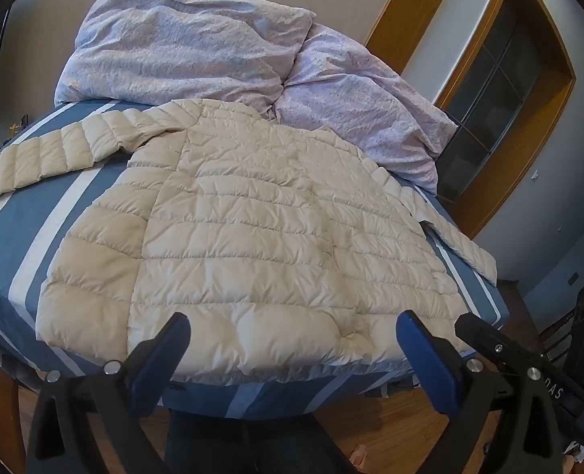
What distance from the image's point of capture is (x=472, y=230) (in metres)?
1.42

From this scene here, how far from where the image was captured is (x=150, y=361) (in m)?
0.07

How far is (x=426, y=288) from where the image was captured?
0.31m

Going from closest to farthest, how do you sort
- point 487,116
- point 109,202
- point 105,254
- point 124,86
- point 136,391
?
1. point 136,391
2. point 105,254
3. point 109,202
4. point 124,86
5. point 487,116

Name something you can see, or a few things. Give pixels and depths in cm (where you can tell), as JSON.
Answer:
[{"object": "crumpled lilac duvet", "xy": [199, 51], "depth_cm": 43.5}, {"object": "wood-framed door", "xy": [498, 88]}]

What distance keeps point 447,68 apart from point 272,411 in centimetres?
112.0

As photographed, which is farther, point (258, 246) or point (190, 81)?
point (190, 81)

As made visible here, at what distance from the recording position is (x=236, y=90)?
0.50 m

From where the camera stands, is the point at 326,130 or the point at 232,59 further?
the point at 326,130

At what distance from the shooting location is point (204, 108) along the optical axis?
0.45 meters

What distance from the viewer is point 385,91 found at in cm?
55.6

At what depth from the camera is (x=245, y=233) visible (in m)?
0.24

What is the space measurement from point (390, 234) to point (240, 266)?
0.830 feet

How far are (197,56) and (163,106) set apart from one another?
16.7 centimetres

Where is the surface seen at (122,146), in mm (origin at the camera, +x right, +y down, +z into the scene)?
(-237, -129, 272)

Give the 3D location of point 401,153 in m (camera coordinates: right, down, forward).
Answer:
(0.316, -0.246, 0.645)

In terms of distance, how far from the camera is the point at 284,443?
29.9 centimetres

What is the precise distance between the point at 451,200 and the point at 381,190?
58.55 inches
